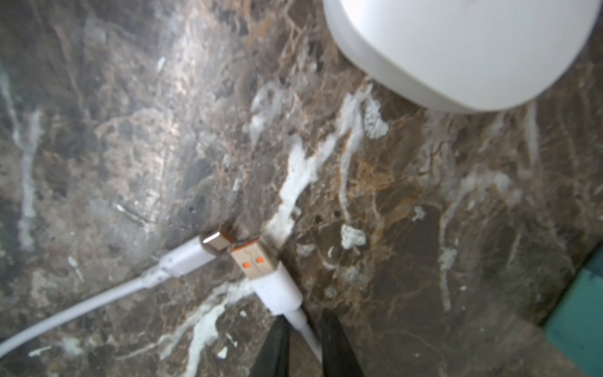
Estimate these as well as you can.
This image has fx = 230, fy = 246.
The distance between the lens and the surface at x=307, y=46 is 7.1 centimeters.
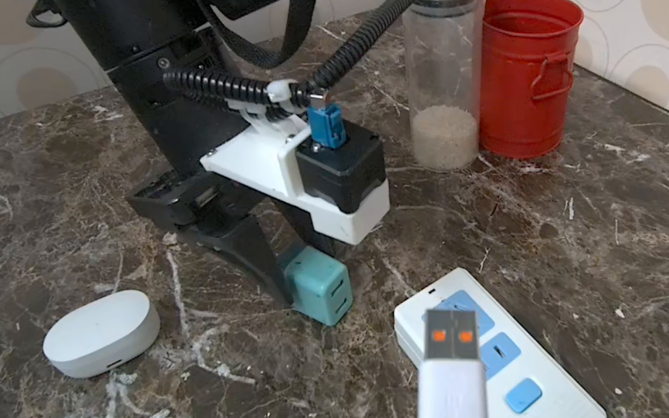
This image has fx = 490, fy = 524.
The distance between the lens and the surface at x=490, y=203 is 40.4 centimeters.
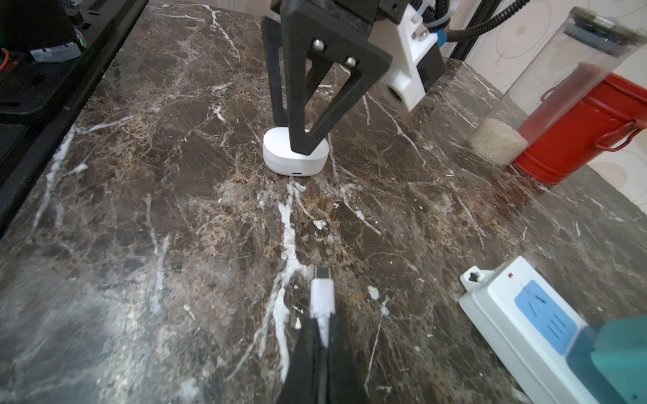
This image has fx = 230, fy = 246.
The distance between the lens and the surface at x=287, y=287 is 15.1 centimeters.
